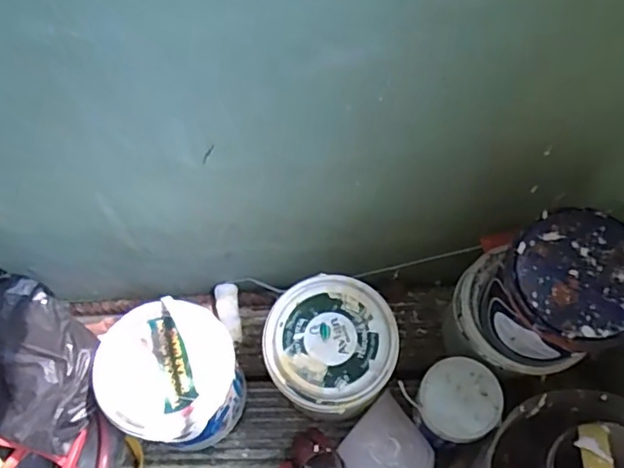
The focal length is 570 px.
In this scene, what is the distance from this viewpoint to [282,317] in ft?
2.578

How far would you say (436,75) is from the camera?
23.08 inches

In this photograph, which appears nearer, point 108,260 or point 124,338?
point 124,338

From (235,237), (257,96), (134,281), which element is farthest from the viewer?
(134,281)

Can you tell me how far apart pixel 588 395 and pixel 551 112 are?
362 mm

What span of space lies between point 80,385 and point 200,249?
0.825 ft

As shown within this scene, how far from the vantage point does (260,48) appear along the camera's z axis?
554mm

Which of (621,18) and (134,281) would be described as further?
(134,281)

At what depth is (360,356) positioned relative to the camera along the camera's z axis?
75.8 cm

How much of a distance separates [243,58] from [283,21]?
0.207 feet

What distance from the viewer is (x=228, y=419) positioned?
85.9 centimetres

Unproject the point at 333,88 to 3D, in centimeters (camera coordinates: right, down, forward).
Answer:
(2.2, -15.1, 59.9)

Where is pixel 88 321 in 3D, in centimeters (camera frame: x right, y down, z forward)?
(-38.5, 15.0, 98.3)

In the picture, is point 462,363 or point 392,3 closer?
point 392,3

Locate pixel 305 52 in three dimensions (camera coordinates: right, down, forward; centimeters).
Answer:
(-0.7, -17.5, 55.7)

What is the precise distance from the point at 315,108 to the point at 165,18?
17.9cm

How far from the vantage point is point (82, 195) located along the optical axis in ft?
2.393

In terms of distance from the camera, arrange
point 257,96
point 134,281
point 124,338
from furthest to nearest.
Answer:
point 134,281 → point 124,338 → point 257,96

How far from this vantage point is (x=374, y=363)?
2.487 feet

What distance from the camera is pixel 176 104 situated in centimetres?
61.6

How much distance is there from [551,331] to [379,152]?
28.2cm

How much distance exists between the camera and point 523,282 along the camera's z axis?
1.994ft

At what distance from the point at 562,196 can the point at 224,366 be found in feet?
1.663
